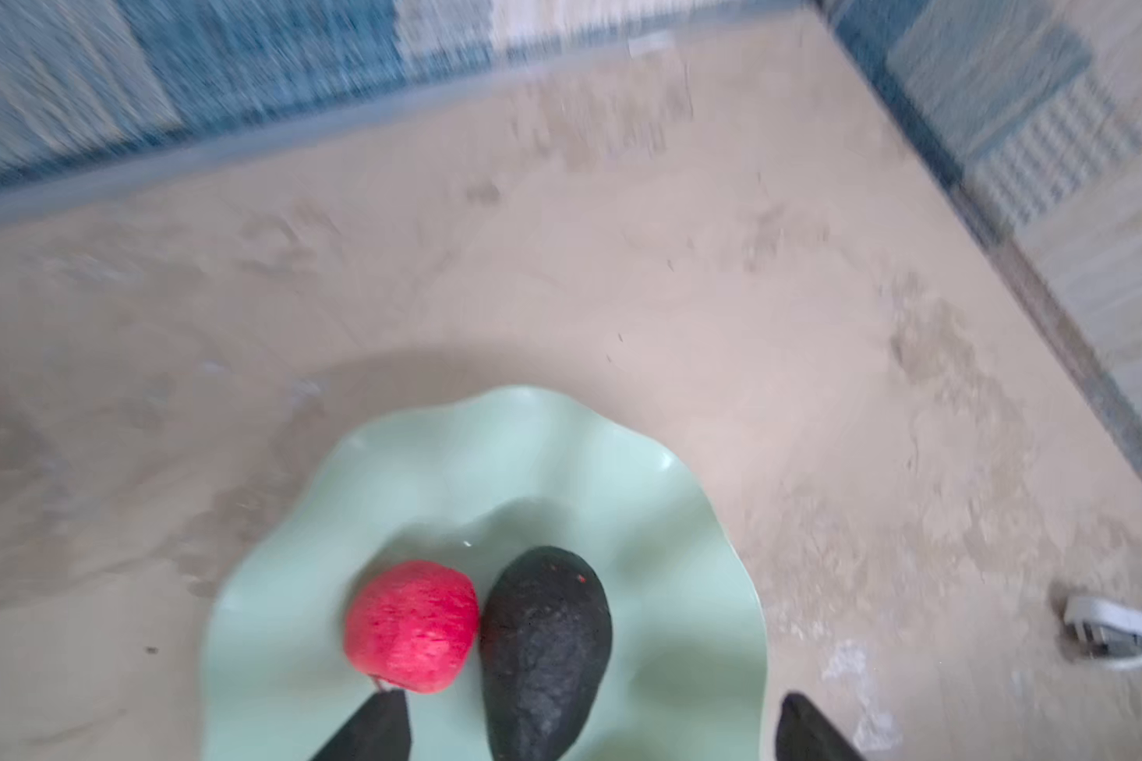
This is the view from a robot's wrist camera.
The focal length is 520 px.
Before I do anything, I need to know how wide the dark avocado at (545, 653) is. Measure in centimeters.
~5.8cm

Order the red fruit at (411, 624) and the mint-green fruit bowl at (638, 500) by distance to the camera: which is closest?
the red fruit

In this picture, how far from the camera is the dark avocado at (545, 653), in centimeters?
~22.4cm

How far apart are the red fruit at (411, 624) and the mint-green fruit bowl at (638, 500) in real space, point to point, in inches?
~4.7in

